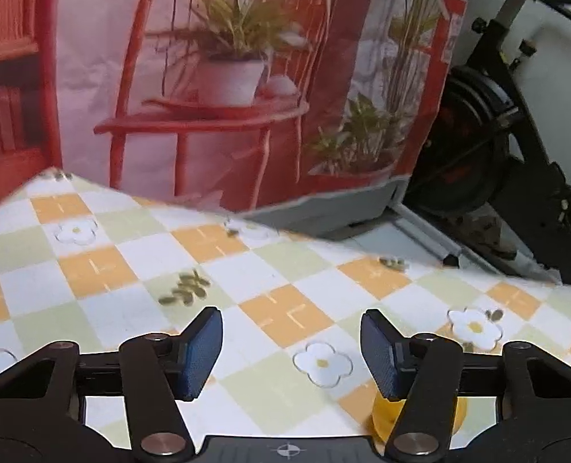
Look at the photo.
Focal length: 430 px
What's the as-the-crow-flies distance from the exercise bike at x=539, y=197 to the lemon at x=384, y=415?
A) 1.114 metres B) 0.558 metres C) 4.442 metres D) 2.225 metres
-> A
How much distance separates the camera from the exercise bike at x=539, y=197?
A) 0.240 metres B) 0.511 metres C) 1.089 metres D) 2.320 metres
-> C
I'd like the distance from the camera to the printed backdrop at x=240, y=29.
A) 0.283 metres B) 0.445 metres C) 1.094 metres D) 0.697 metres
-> D
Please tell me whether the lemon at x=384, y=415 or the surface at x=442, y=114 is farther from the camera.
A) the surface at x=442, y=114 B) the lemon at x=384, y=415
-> A
